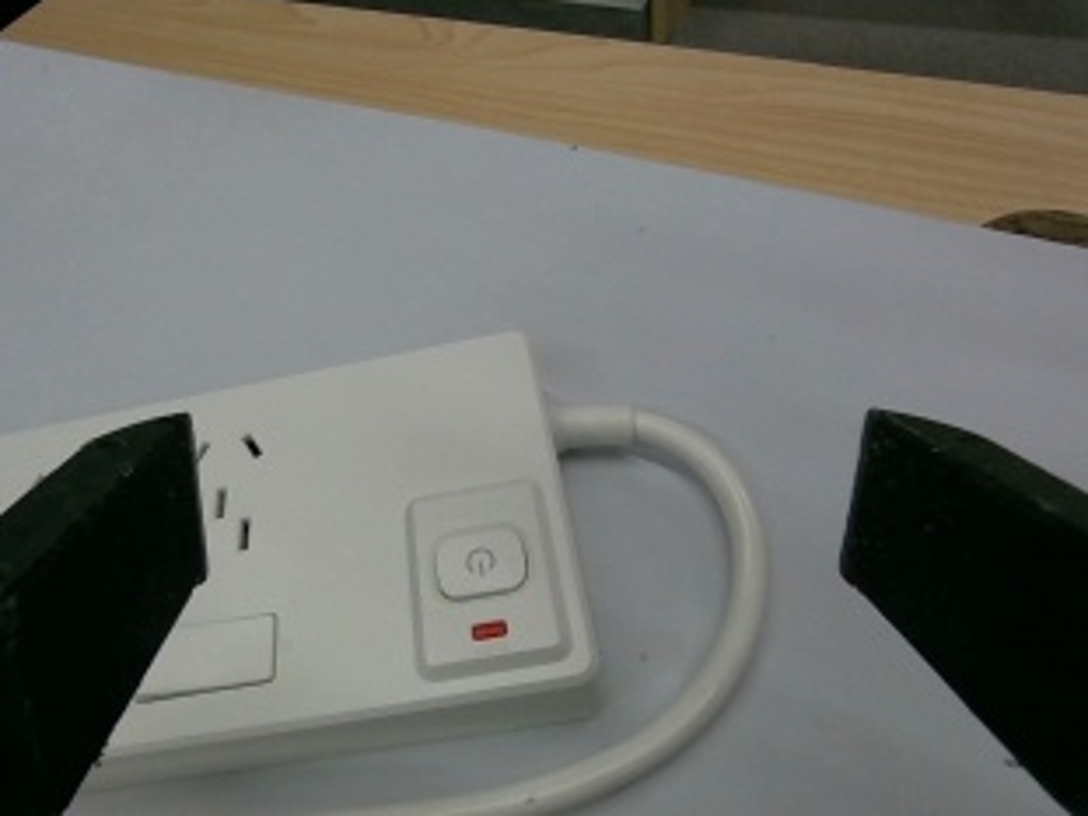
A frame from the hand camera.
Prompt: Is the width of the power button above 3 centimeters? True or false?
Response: False.

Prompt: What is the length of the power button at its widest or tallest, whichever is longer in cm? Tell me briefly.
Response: Roughly 2 centimeters at its longest.

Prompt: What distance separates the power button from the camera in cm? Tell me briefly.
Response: About 15 centimeters.

